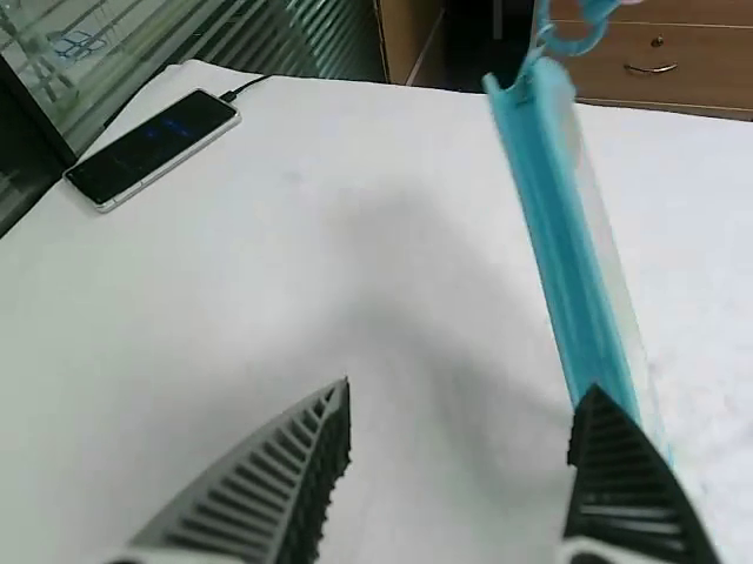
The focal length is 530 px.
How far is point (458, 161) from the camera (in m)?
0.48
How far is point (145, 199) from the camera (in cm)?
50.0
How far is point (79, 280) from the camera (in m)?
0.45
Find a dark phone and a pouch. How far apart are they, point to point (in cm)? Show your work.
Dark phone: at (153, 146), depth ≈ 53.8 cm
Pouch: at (565, 235), depth ≈ 21.3 cm
Difference across the image ≈ 32.3 cm
Depth difference = 53.8 - 21.3 = 32.5 cm
Total distance = √(difference across the image² + depth difference²) = √(32.3² + 32.5²) = 45.8 cm
